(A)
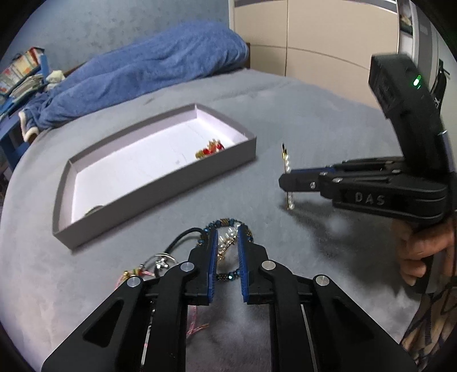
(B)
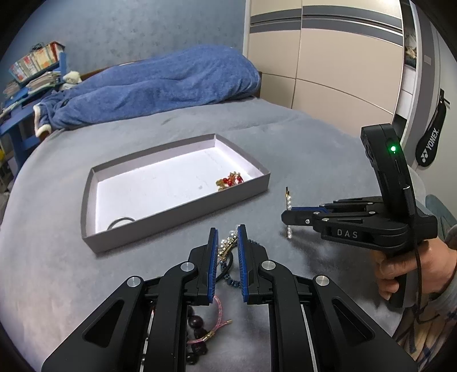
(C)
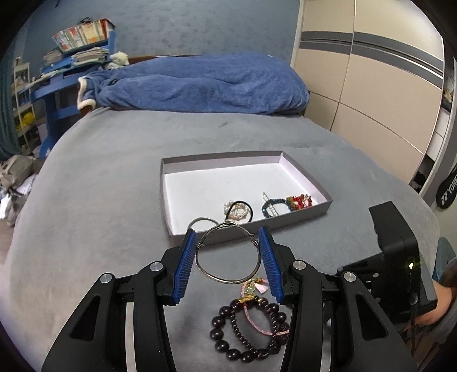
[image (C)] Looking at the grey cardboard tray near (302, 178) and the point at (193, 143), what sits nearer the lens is the grey cardboard tray near (302, 178).
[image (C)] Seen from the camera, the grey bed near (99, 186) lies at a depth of 0.29 m.
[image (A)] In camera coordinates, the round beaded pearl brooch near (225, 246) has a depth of 0.16 m.
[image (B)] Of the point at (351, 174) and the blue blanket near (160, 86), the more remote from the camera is the blue blanket near (160, 86).
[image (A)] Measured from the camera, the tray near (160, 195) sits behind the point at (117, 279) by 0.06 m.
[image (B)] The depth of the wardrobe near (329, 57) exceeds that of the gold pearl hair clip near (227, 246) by 0.67 m.
